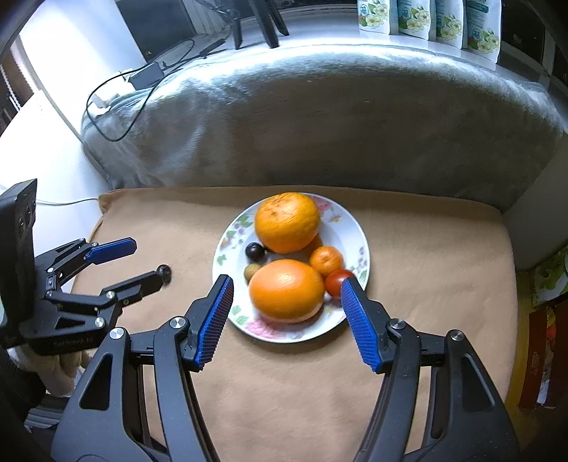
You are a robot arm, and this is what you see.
depth of the point at (122, 137):
0.233m
depth of the point at (452, 262):
0.199m
farther target (the point at (304, 85), the point at (257, 376)):
the point at (257, 376)
